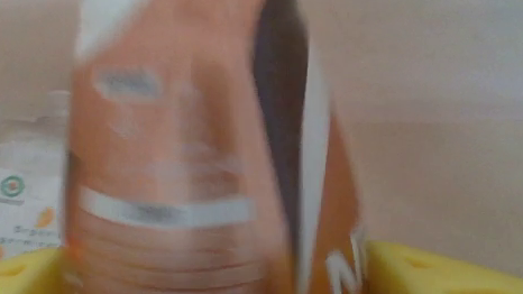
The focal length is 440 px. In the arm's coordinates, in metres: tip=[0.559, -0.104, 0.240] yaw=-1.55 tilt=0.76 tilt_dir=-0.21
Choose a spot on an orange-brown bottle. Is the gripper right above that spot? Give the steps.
Orange-brown bottle: pixel (214, 236)
Spot straight below the gripper: (215, 265)
Error right in the picture ≈ -0.006 m
Error up in the picture ≈ 0.006 m
Picture right, in the arm's axes = (cos(yaw), sin(yaw)) = (cos(-1.55), sin(-1.55)) = (0.021, -1.000)
Picture up, in the arm's axes = (-sin(yaw), cos(yaw)) = (1.000, 0.021)
Move = error right × picture right + error up × picture up = -0.006 × (0.021, -1.000) + 0.006 × (1.000, 0.021) = (0.006, 0.006) m
New position = tip + move = (0.559, -0.104) + (0.006, 0.006) = (0.565, -0.098) m
Length of the move = √(0.006² + 0.006²) = 0.008 m
Lined up (within 0.02 m)? 0.008 < 0.02, so yes
